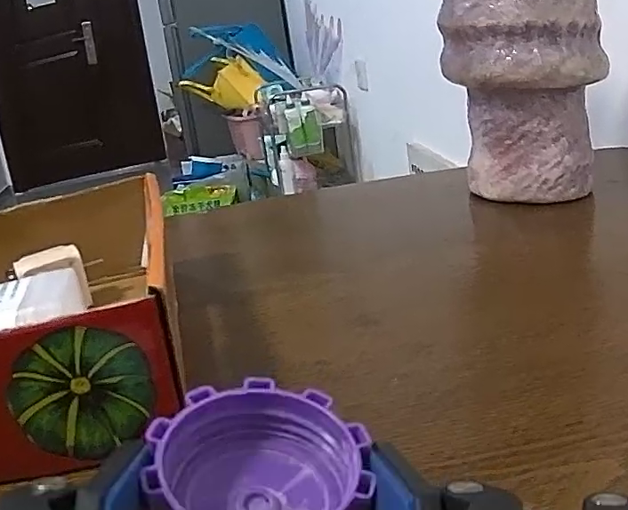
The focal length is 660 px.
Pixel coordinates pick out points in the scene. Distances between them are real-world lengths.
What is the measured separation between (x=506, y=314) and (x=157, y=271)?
188 millimetres

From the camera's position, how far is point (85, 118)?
4493 mm

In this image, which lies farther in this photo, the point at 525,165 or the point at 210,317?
the point at 525,165

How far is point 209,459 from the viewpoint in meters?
0.14

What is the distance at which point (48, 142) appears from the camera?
4.49 m

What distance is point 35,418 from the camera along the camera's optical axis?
24.0 cm

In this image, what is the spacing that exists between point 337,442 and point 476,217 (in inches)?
15.25

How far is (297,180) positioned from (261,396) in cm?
199.6

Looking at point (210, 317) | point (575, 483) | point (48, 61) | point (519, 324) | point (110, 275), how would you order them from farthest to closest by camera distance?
point (48, 61) > point (110, 275) > point (210, 317) > point (519, 324) > point (575, 483)

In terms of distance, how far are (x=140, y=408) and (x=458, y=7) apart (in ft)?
1.27

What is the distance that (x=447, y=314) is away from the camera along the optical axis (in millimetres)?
355

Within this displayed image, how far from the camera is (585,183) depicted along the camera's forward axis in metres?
0.51

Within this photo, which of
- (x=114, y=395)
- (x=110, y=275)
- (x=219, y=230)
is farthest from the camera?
(x=219, y=230)

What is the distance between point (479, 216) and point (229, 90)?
225.0cm

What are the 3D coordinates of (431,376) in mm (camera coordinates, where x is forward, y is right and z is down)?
(298, 55, 55)

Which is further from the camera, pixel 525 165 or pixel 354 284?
pixel 525 165

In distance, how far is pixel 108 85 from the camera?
4.46 m

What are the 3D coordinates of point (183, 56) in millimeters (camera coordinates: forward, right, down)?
(2911, -584, -919)

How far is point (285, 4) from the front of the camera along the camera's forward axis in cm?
290.6

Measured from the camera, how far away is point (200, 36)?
276.0cm

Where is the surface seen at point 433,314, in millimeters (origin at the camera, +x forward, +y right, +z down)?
(354, 65, 32)

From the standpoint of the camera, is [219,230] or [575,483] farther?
[219,230]

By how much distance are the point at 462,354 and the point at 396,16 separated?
51.58 inches
